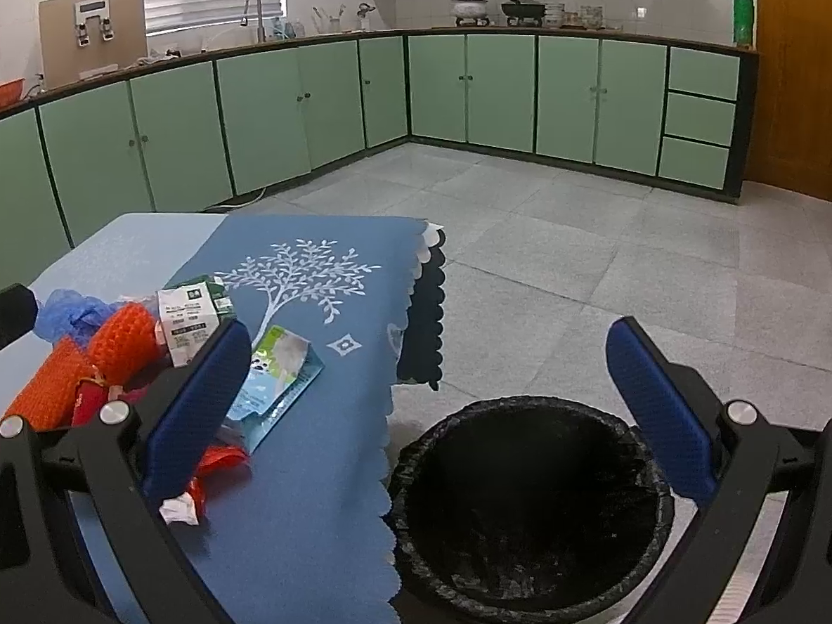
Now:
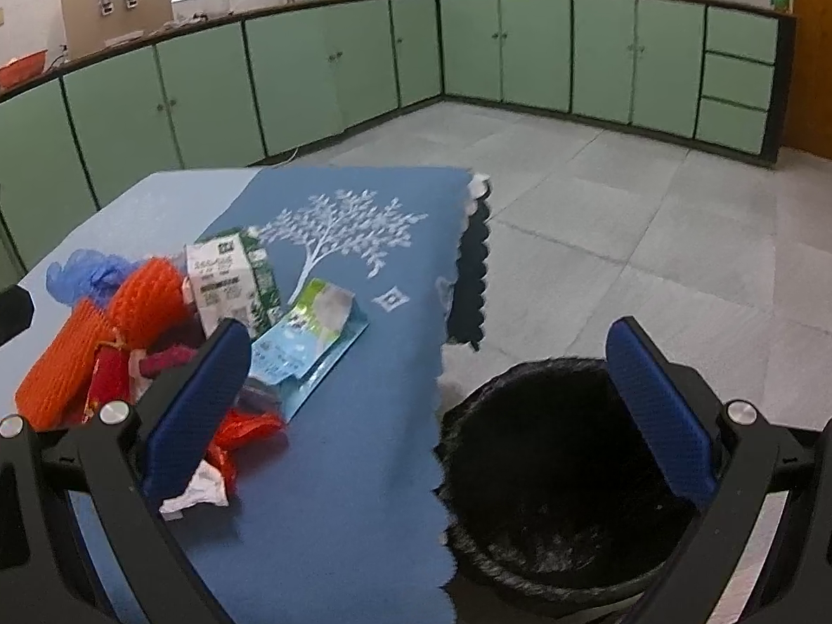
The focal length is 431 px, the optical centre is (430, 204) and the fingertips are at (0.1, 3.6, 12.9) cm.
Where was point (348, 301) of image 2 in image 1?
[304, 346]
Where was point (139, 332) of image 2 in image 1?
[116, 370]
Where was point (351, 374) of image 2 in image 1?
[307, 412]
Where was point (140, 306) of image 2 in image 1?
[118, 347]
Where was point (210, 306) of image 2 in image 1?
[180, 348]
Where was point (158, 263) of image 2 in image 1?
[133, 307]
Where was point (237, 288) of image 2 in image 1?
[204, 332]
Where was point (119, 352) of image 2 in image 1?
[99, 387]
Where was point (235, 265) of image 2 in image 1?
[203, 311]
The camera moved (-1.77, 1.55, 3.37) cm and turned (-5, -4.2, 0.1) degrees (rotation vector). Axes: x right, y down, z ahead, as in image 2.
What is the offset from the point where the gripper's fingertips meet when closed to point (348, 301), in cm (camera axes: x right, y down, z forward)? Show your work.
Same point in image 1: (304, 346)
Lens distortion: small
Corrected for the turn = (304, 346) rotated by (5, 4.2, -0.1) degrees = (340, 303)
Parallax in x = 340 - 348 = -8 px, too small to triangulate
Depth by eye ≈ 31.9 cm
Right of the camera ≈ -6.3 cm
Down from the camera ≈ 7.4 cm
From the fingertips = (right, down, depth) - fingertips = (-6.3, 7.4, 31.9) - (0.1, 3.6, 12.9) = (-6.4, 3.8, 19.0) cm
Would closing now pinch that exact spot? no
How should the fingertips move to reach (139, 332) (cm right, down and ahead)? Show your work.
Same point in image 1: (116, 370)
Lens distortion: too large to triangulate
Depth by eye ≈ 24.0 cm
Right of the camera ≈ -20.3 cm
Down from the camera ≈ 8.9 cm
From the fingertips = (right, down, depth) - fingertips = (-20.3, 8.9, 24.0) - (0.1, 3.6, 12.9) = (-20.4, 5.3, 11.1) cm
Would closing now pinch that exact spot? no
